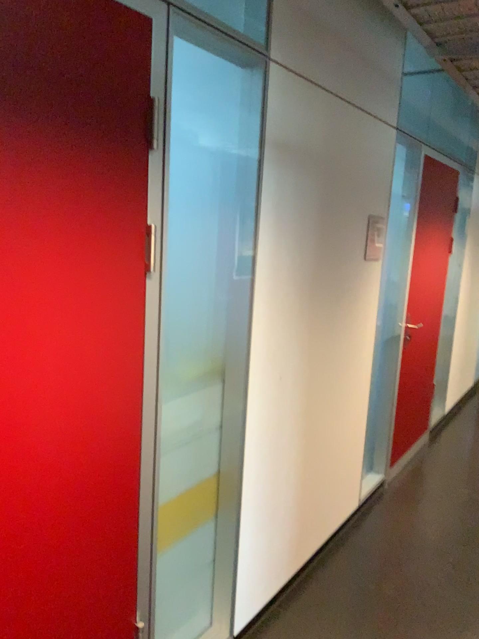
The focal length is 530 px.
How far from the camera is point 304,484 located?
8.04 ft

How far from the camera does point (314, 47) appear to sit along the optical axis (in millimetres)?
1951

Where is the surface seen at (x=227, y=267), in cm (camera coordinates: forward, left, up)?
(187, 4, 16)

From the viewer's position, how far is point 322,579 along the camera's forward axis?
8.20ft

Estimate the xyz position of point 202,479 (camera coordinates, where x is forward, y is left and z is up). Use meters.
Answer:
(1.94, 0.13, -0.61)

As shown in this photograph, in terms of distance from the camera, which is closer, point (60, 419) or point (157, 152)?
point (60, 419)

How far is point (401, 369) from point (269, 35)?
2.44 meters

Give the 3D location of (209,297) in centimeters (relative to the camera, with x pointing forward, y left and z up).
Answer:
(189, 10, 5)

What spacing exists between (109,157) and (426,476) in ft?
10.5

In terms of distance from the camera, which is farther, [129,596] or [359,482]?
[359,482]

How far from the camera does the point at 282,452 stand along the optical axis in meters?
2.21

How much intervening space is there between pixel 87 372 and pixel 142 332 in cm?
20

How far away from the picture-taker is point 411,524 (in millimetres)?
3002

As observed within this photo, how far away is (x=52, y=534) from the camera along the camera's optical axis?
1.24 m

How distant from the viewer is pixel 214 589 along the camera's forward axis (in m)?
2.07

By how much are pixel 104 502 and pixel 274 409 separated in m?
0.88

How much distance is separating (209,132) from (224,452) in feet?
3.71

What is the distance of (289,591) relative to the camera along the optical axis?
242 cm

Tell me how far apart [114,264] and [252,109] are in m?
0.77

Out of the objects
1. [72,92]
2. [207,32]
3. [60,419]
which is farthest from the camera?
[207,32]

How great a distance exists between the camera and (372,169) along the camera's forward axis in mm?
2602

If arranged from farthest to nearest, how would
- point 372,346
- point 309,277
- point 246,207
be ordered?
point 372,346
point 309,277
point 246,207

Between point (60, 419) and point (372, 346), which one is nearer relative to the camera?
point (60, 419)
